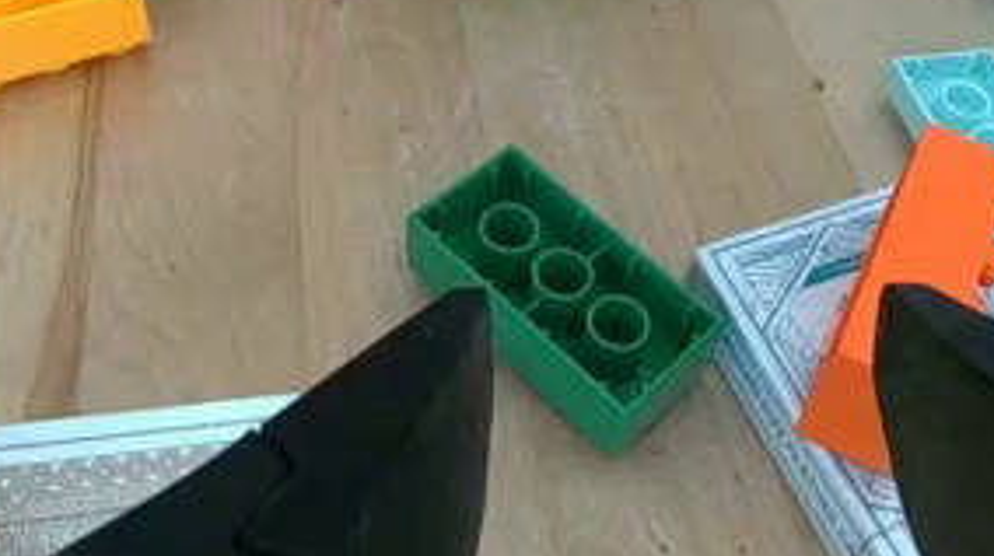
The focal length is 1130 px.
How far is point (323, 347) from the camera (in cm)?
24.3
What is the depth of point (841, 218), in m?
0.259
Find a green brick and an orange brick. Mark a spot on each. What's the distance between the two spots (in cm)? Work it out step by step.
Green brick: at (565, 302), depth ≈ 23.2 cm
Orange brick: at (932, 218), depth ≈ 21.9 cm
Gap in the image plane ≈ 7.4 cm
Depth gap = 23.2 − 21.9 = 1.3 cm
Total distance = √(gap in the image plane² + depth gap²) = √(7.4² + 1.3²) = 7.5 cm
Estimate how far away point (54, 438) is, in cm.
20.4
